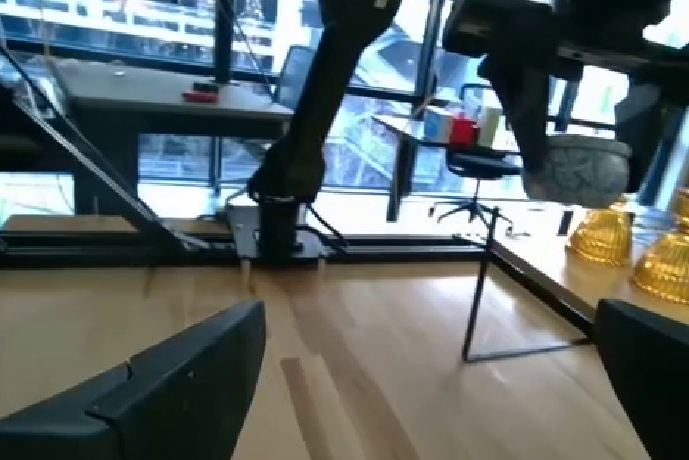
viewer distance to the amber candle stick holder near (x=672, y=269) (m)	0.423
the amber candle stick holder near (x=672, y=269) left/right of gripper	right
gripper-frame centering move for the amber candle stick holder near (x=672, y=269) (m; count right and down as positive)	0.237, 0.120
